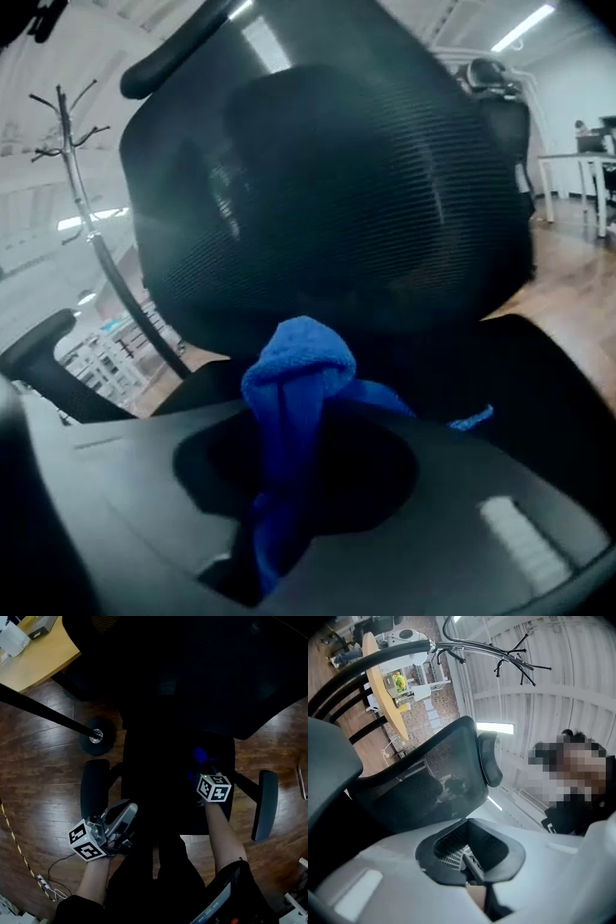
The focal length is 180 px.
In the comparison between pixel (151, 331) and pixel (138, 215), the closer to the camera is pixel (138, 215).
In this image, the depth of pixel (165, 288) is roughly 21.2 centimetres.
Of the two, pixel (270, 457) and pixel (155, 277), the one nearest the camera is pixel (270, 457).
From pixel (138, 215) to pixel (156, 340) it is 47.2 centimetres.
